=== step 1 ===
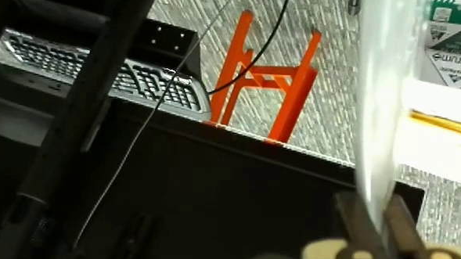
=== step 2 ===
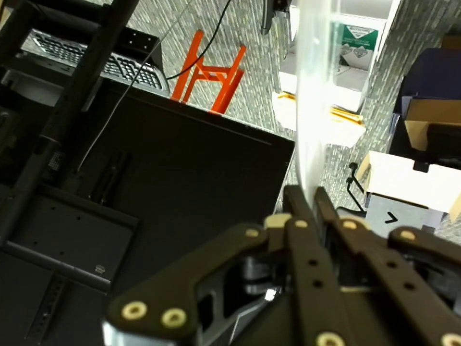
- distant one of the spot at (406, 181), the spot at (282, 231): The spot at (406, 181)
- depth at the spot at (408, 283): 9 centimetres
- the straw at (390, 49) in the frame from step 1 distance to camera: 15 centimetres
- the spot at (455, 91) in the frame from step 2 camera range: 134 centimetres
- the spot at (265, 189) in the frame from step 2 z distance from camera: 97 centimetres
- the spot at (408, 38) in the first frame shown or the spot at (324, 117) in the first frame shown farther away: The spot at (324, 117) in the first frame shown
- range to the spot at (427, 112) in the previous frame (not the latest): 136 centimetres
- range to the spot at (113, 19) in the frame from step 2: 104 centimetres
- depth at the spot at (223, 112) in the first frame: 237 centimetres
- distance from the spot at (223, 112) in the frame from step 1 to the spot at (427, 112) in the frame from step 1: 113 centimetres
